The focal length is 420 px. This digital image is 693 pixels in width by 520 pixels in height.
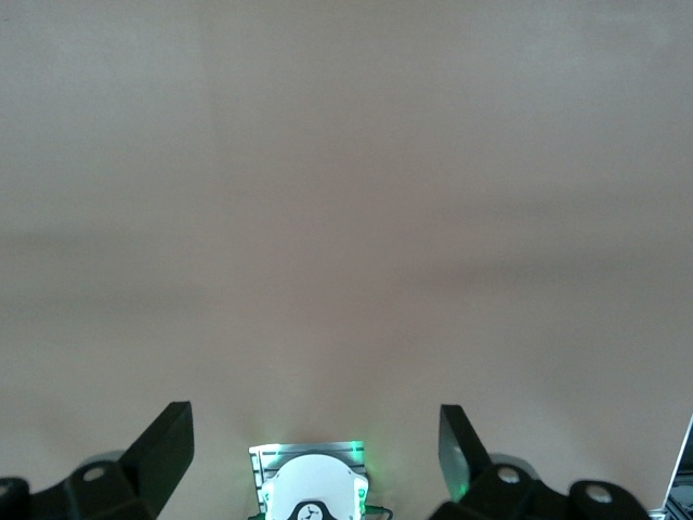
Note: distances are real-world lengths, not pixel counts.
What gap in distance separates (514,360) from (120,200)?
638mm

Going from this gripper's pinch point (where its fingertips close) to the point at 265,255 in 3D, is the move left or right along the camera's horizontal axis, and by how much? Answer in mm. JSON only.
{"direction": "left", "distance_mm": 109}

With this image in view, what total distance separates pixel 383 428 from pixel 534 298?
1.082 feet

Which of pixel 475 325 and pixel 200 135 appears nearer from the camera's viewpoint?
pixel 200 135

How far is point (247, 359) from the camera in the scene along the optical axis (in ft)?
2.165

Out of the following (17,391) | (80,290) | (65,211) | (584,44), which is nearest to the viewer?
(584,44)

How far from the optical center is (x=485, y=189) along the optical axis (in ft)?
1.895

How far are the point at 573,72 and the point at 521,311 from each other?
340 millimetres

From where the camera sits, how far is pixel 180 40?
50.0 cm

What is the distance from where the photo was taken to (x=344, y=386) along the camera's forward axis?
0.684 m

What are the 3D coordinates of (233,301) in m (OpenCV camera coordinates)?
(-0.173, 0.060, 0.624)

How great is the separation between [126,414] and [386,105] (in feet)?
2.082

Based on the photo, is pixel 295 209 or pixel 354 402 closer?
pixel 295 209

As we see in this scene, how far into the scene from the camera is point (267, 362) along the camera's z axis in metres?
0.664

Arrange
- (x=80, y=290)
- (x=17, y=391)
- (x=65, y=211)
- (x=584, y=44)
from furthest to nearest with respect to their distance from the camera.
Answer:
(x=17, y=391), (x=80, y=290), (x=65, y=211), (x=584, y=44)

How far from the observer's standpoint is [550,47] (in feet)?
1.696

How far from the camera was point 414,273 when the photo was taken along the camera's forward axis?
0.618 m

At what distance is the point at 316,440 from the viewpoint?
721 mm

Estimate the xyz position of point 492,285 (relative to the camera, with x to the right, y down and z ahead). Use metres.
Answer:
(0.215, 0.036, 0.629)

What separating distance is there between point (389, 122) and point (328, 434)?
1.694 feet

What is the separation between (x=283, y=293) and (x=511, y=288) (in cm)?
34.4

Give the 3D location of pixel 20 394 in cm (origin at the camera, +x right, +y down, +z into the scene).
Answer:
(-53.0, 21.4, 66.8)

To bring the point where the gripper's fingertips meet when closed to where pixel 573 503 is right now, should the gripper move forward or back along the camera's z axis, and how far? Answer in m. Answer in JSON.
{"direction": "back", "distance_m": 0.068}

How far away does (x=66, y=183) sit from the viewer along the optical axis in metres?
0.556

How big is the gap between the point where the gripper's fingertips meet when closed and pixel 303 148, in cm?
44.0

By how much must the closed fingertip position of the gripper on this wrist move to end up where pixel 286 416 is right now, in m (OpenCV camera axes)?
(-0.095, 0.200, 0.538)

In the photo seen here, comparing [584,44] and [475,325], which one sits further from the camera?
[475,325]
